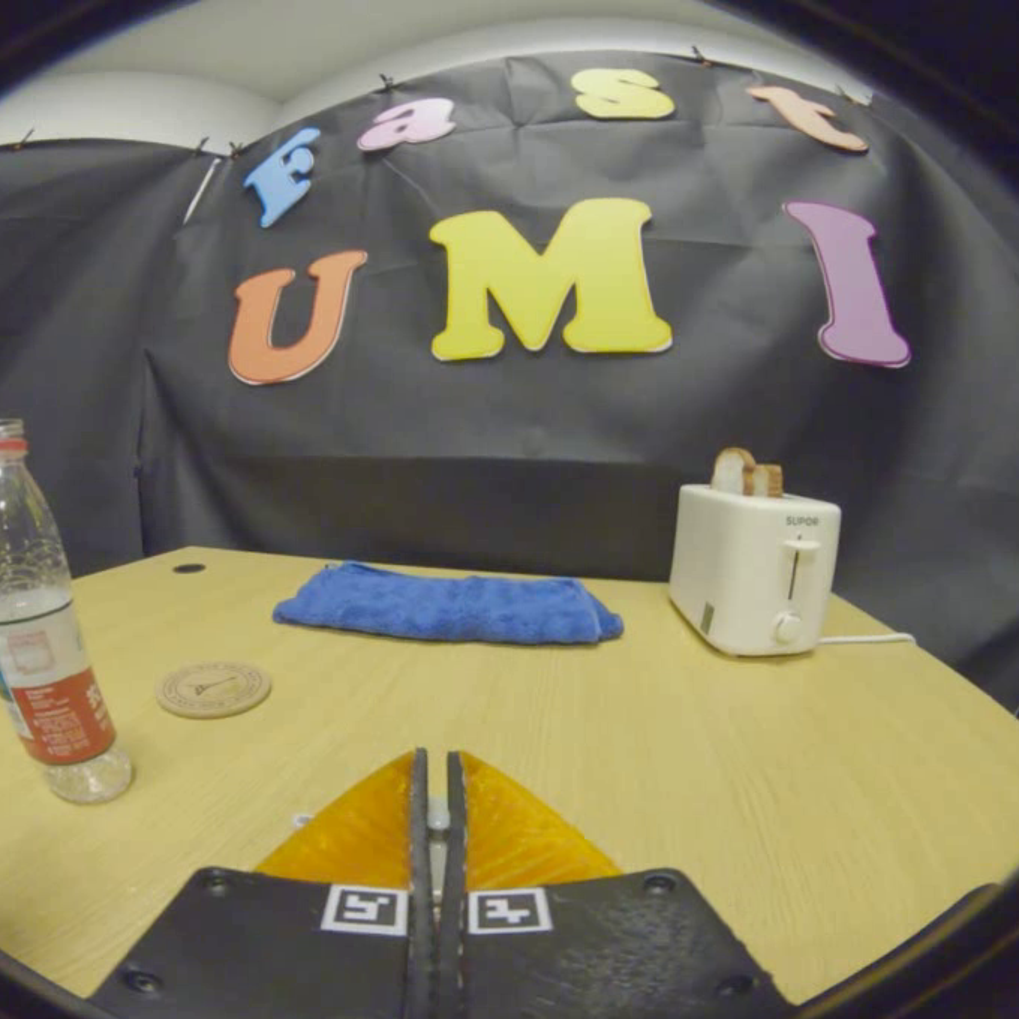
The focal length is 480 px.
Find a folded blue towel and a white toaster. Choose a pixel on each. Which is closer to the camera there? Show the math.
Folded blue towel: pixel (448, 604), depth ≈ 50.0 cm
White toaster: pixel (753, 570), depth ≈ 35.4 cm
Comparison: 35.4 < 50.0
Closer: white toaster
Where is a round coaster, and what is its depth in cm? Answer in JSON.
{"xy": [213, 690], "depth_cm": 31.7}
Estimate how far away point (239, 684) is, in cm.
33.2
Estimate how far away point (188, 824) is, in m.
0.175
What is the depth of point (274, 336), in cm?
77.2
